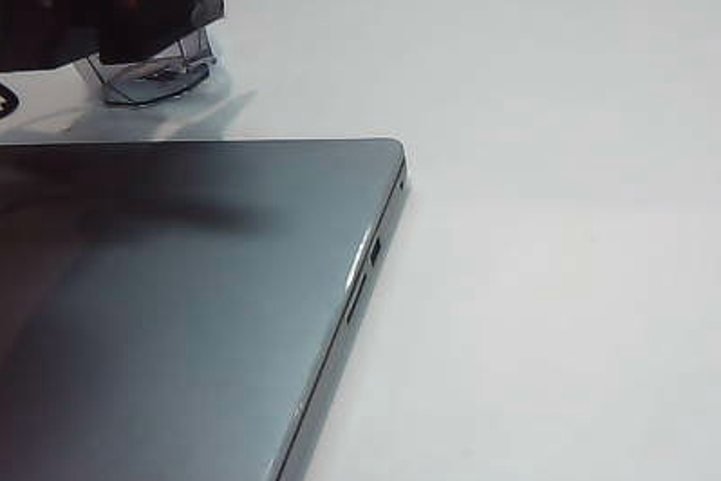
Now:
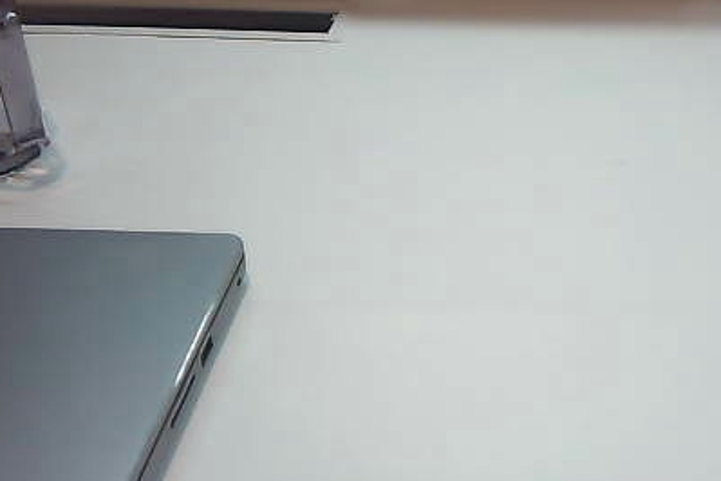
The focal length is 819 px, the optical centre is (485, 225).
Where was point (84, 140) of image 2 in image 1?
[246, 59]
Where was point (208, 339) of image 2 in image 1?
[376, 239]
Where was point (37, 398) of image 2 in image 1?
[221, 297]
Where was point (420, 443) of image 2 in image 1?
[590, 342]
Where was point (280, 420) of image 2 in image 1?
[449, 319]
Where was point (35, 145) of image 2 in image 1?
[203, 64]
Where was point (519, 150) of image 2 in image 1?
[681, 42]
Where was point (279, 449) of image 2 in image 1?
[449, 346]
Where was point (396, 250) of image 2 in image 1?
[555, 150]
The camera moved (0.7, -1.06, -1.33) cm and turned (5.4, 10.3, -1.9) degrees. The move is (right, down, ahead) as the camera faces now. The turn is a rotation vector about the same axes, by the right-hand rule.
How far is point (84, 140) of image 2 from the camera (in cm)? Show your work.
Match in image 1: (246, 59)
Lens distortion: small
Corrected for the turn = (246, 59) rotated by (-5.4, -10.3, 1.9) degrees = (86, 119)
Shift in y = 119 − 140 = -21 px
Pixels from centre = 119 − 225 = -106 px
Depth = (focal length × move down − pixels from centre × move ahead) / shift = (819 × (-1.06) − (-106) × (-1.33)) / (-21) = (-868.14 − 140.98) / (-21) = -1009.12 / (-21) = 48.1 cm
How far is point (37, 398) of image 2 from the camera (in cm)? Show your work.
Match in image 1: (221, 297)
Lens distortion: small
Corrected for the turn = (221, 297) rotated by (-5.4, -10.3, 1.9) degrees = (38, 373)
Shift in y = 373 − 398 = -25 px
Pixels from centre = 373 − 225 = 148 px
Depth = (focal length × move down − pixels from centre × move ahead) / shift = (819 × (-1.06) − 148 × (-1.33)) / (-25) = (-868.14 − (-196.84)) / (-25) = -671.3 / (-25) = 26.9 cm
